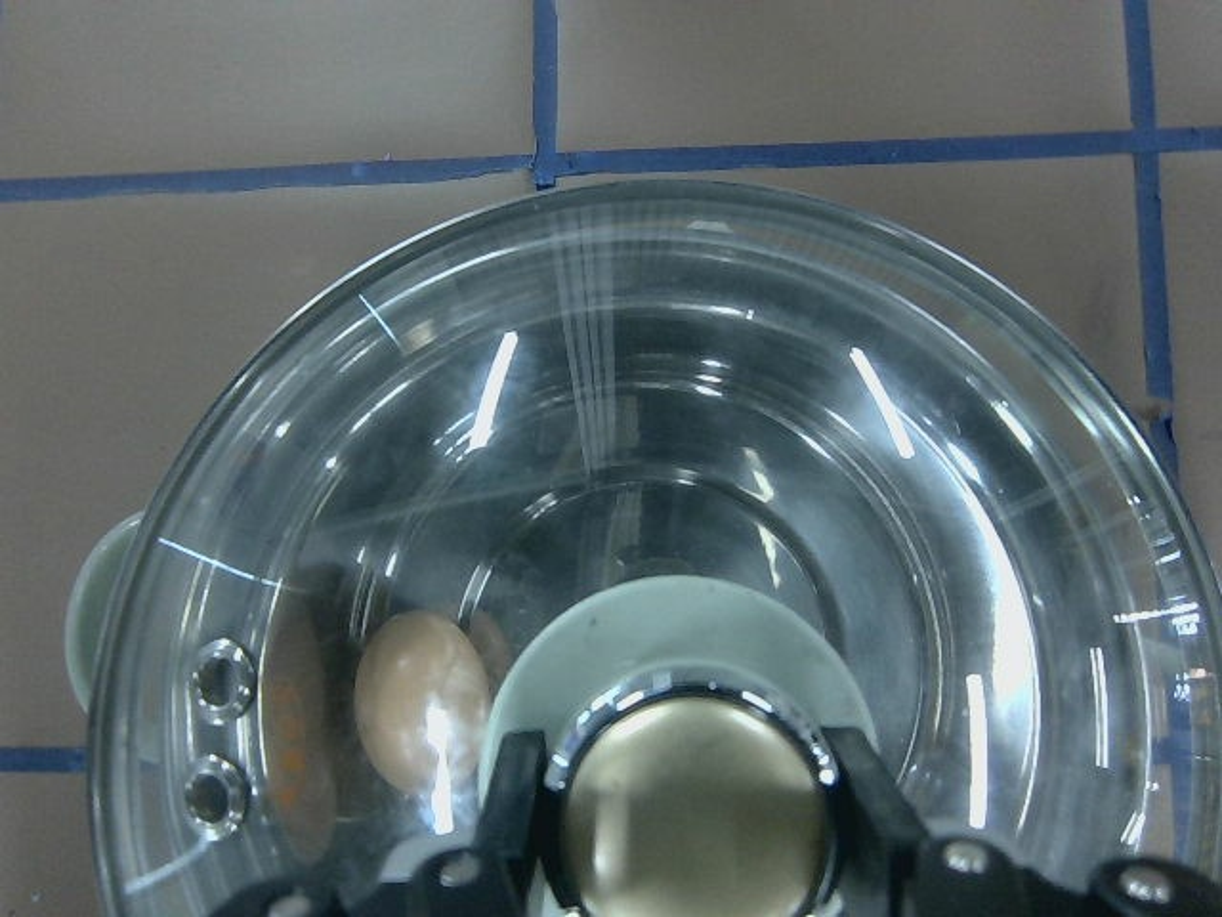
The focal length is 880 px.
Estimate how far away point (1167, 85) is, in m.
0.352
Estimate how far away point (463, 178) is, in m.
0.365
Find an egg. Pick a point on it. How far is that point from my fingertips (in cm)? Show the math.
Where the fingertips would meet: at (682, 784), depth ≈ 16.0 cm
Egg: at (422, 702), depth ≈ 22.1 cm
Ahead = object depth - fingertip depth = 22.1 - 16.0 = 6.1 cm
Right of the fingertips ≈ -6.1 cm
Down from the fingertips ≈ 0.2 cm
Total distance = √(ahead² + right² + down²) = √(6.1² + (-6.1)² + 0.2²) = 8.6 cm
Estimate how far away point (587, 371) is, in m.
0.217
